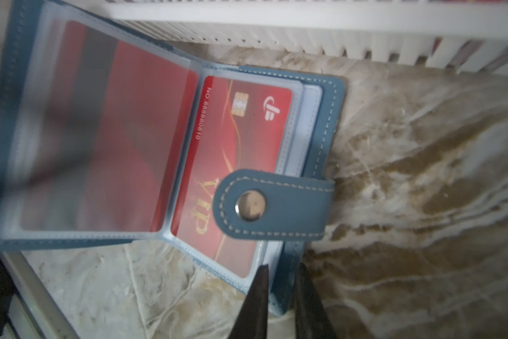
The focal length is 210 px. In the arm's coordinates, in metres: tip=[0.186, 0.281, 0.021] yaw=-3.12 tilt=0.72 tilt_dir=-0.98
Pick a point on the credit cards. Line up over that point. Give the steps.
Credit cards: pixel (242, 138)
Spot straight below the gripper: (280, 276)
Offset right in the image ≈ -0.018 m
Offset up in the image ≈ 0.059 m
Image right, in the arm's axes = (cos(yaw), sin(yaw)) = (cos(-3.12), sin(-3.12)) = (-1.000, -0.022)
Image up, in the arm's axes = (-sin(yaw), cos(yaw)) = (0.022, -1.000)
Move = offset right × image right + offset up × image up = -0.018 × (-1.000, -0.022) + 0.059 × (0.022, -1.000) = (0.019, -0.059) m
Target = tip + move = (0.186, 0.281) + (0.019, -0.059) = (0.205, 0.222) m
Distance to move = √(0.019² + (-0.059)²) = 0.062 m
Lined up before the move (within 0.02 m)? 0.062 ≥ 0.02, so no
